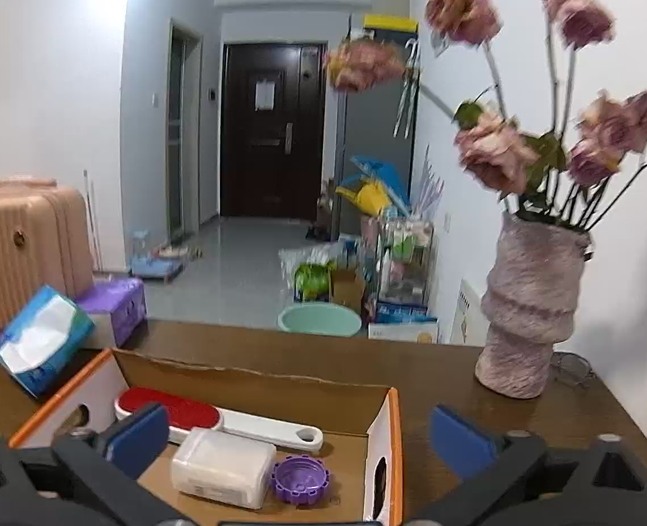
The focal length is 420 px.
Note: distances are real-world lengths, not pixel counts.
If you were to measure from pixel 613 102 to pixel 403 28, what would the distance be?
2.932m

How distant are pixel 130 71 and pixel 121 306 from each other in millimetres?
2601

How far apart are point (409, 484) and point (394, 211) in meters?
2.088

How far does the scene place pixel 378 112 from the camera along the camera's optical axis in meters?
2.870

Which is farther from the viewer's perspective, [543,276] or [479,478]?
[543,276]

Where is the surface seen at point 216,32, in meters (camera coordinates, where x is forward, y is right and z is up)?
(4.180, -1.161, 2.661)

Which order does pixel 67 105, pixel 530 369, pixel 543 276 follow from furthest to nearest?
pixel 67 105 > pixel 530 369 > pixel 543 276

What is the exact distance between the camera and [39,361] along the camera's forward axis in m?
0.421

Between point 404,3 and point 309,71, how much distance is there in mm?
1550

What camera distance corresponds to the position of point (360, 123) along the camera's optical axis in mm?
2898

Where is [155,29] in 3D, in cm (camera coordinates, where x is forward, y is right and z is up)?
(275.3, -126.9, 187.3)

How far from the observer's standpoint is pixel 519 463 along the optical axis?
2.82 inches

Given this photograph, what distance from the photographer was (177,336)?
63.2 cm

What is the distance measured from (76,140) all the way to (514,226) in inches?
115.16

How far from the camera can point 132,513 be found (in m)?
0.053

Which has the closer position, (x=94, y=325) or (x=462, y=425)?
(x=462, y=425)

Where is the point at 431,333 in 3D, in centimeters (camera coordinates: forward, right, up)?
(174.7, 46.3, -29.2)

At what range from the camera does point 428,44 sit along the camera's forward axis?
2.343 metres

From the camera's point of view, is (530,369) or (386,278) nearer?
(530,369)

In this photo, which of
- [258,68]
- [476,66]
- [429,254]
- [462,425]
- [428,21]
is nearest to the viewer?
[462,425]

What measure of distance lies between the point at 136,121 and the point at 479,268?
8.305 feet

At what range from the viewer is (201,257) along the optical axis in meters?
3.505

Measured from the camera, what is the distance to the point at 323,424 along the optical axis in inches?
17.03
